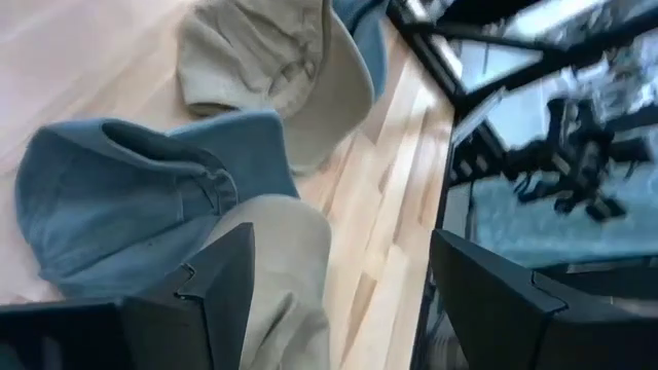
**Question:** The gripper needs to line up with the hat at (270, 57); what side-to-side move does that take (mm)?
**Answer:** 85 to the left

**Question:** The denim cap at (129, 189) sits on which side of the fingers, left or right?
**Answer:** left

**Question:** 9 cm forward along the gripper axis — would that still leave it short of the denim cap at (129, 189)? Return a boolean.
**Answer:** True

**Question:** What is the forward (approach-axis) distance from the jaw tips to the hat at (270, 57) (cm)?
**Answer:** 34

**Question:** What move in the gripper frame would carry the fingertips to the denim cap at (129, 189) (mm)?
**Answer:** 174 to the left, 37 down and 153 forward

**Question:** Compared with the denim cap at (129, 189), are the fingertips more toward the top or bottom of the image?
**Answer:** Bottom

